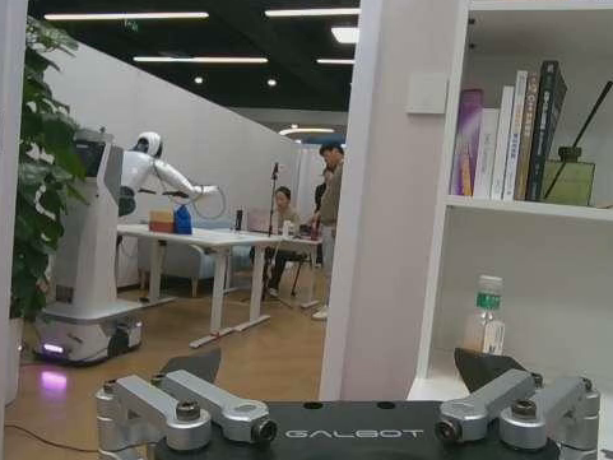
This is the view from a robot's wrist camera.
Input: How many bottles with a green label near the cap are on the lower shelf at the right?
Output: There is one bottle with a green label there.
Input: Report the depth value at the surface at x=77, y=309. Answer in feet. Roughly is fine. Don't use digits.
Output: nine feet
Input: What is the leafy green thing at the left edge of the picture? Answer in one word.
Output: Plant
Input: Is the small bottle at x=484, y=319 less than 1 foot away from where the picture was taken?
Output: no
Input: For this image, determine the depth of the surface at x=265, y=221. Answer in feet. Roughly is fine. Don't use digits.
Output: sixteen feet
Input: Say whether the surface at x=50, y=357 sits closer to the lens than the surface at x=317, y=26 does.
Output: yes
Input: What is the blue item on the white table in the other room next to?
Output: It is next to an orange-brown box.
